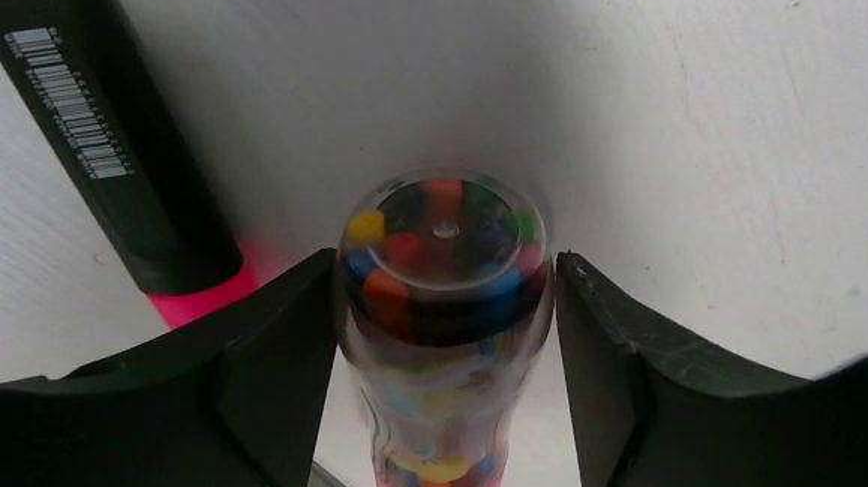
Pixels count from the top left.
> Current distance from fingertips to the pink marker near 71,57?
Roughly 91 millimeters.
